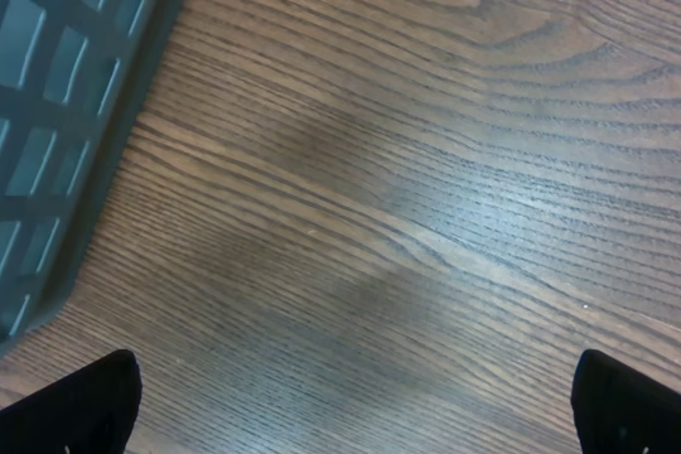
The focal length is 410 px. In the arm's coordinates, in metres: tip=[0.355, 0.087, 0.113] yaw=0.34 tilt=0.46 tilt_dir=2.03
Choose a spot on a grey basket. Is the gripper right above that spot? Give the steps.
Grey basket: at (52, 58)
Spot straight below the gripper: (361, 292)
Gap right in the picture ≈ -0.104 m
Gap up in the picture ≈ 0.090 m
Picture right, in the arm's axes = (cos(yaw), sin(yaw)) = (cos(0.34), sin(0.34)) = (0.943, 0.333)
Picture up, in the arm's axes = (-sin(yaw), cos(yaw)) = (-0.333, 0.943)
Move = gap right × picture right + gap up × picture up = -0.104 × (0.943, 0.333) + 0.090 × (-0.333, 0.943) = (-0.128, 0.050) m
Target = tip + move = (0.355, 0.087) + (-0.128, 0.050) = (0.227, 0.137) m
Distance to move = √((-0.128)² + 0.050²) = 0.137 m
Lined up (within 0.02 m)? 0.137 ≥ 0.02, so no
